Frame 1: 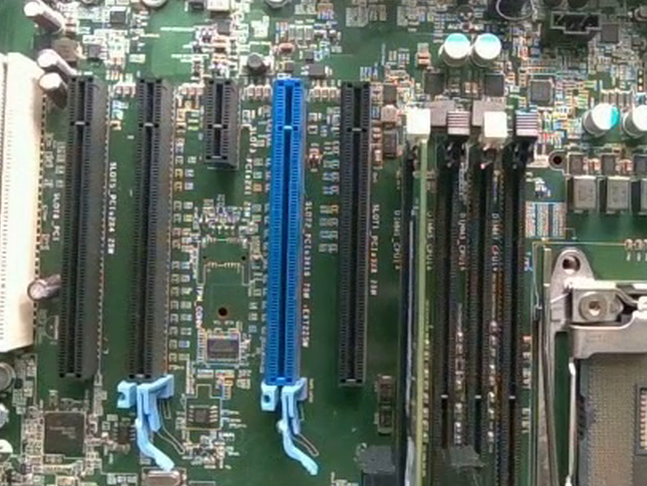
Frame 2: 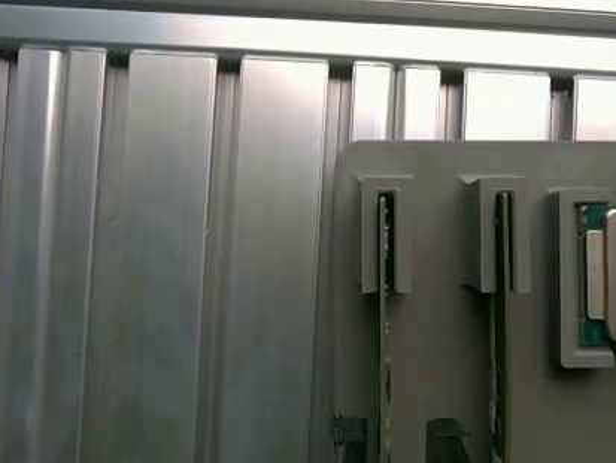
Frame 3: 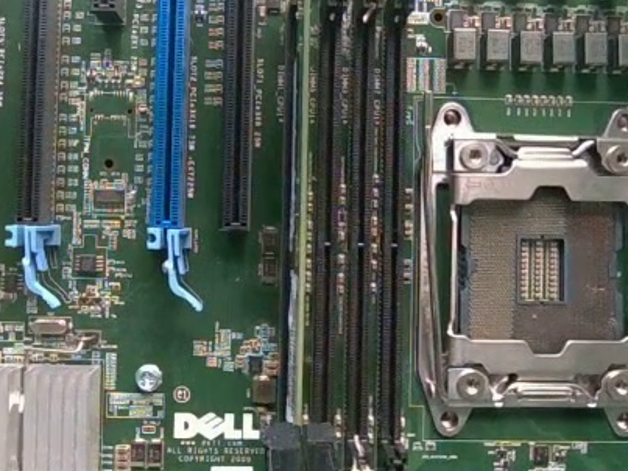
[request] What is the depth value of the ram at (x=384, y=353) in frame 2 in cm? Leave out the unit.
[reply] 17.9
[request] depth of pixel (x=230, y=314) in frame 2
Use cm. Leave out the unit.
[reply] 21.1
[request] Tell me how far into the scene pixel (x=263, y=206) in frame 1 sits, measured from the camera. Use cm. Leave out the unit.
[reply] 19.9
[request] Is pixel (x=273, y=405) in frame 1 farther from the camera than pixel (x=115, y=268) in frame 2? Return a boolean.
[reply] false
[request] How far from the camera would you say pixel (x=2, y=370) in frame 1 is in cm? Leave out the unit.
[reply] 20.2
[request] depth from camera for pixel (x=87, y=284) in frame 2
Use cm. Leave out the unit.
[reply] 21.6
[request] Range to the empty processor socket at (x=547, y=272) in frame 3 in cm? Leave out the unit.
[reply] 19.9
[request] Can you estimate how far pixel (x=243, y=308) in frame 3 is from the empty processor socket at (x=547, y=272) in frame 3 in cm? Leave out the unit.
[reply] 9.6
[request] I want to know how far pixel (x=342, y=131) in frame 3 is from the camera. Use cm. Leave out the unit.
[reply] 19.3
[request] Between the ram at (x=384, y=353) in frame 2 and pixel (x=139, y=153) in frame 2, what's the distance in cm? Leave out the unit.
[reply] 11.1
